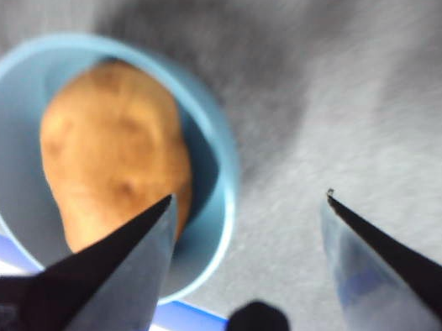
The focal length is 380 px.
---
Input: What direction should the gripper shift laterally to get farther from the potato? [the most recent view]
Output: right
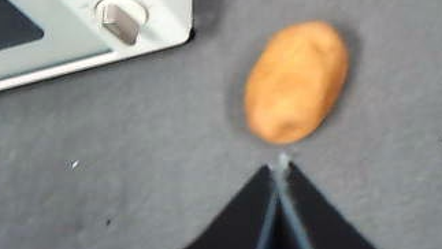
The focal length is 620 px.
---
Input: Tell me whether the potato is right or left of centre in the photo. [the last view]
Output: right
